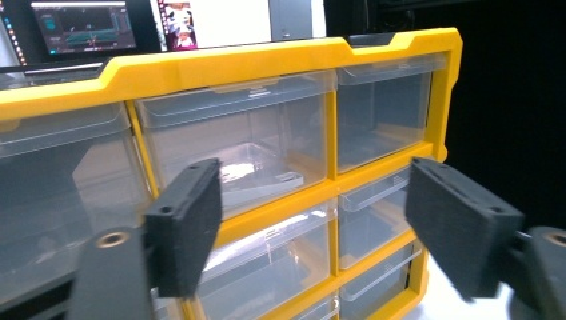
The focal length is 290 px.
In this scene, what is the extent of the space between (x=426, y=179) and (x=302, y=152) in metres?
0.117

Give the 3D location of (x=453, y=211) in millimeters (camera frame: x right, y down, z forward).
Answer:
(47, 14, 79)

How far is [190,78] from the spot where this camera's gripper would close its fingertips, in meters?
0.075

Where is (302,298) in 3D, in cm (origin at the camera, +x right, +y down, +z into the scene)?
(1.6, 11.5, 24.0)

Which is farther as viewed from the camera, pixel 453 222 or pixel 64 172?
pixel 64 172

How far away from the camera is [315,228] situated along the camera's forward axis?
0.756 ft

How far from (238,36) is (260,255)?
5.477ft

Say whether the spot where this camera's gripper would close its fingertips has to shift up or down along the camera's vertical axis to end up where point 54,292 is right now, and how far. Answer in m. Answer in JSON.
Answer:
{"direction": "down", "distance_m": 0.021}

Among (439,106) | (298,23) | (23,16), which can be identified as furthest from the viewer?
(298,23)

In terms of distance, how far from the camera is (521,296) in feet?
0.208

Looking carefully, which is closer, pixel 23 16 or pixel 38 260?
pixel 38 260

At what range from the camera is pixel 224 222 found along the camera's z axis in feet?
0.598

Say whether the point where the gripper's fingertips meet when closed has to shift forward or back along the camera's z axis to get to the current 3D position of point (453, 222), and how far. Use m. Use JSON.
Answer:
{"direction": "back", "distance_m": 0.034}

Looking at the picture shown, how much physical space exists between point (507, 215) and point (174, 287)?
8.1cm

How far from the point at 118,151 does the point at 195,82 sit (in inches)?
1.94

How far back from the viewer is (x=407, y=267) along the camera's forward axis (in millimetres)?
334

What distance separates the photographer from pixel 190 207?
7.4cm

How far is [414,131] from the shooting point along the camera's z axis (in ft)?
0.883

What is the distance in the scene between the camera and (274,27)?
5.746 feet

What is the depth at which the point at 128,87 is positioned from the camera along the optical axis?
4.80 inches

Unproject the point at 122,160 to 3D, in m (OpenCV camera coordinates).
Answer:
(-0.078, 0.000, 0.139)

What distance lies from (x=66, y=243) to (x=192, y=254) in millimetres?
87

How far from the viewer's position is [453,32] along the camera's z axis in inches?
9.34

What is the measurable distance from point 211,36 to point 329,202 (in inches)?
63.12

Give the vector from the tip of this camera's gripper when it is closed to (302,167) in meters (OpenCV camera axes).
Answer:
(0.004, -0.003, 0.092)

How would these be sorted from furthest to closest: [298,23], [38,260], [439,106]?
[298,23]
[439,106]
[38,260]

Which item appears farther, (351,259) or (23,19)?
(23,19)
